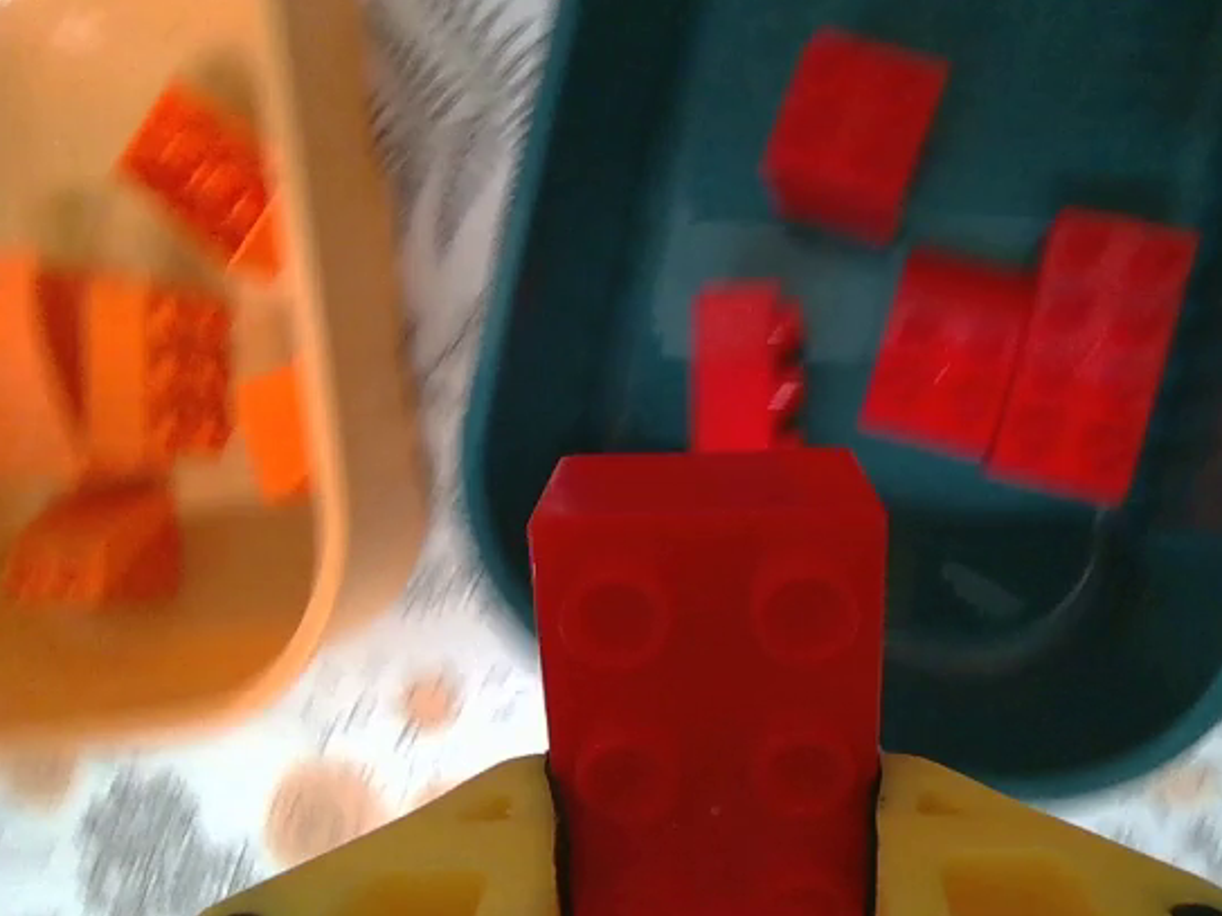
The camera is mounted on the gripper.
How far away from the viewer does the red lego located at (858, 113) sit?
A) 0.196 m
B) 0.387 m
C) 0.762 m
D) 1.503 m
A
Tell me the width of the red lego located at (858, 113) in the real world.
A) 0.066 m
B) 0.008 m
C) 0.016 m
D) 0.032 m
D
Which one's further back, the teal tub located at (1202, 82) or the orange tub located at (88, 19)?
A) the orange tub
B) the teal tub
A
